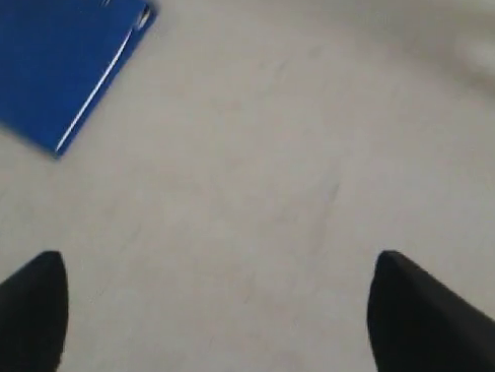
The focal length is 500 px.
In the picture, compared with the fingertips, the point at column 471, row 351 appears lower.
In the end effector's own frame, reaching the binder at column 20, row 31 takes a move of 0.163m to the left, 0.022m up and 0.325m forward.
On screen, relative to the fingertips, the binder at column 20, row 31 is higher.
